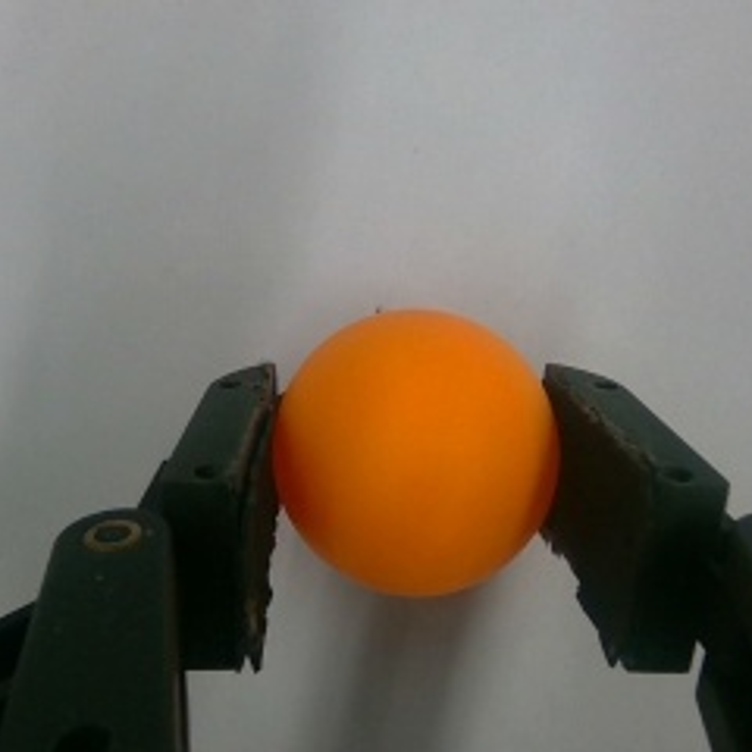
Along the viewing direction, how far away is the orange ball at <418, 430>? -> Roughly 76 millimeters from the viewpoint.
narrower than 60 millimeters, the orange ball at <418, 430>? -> Yes
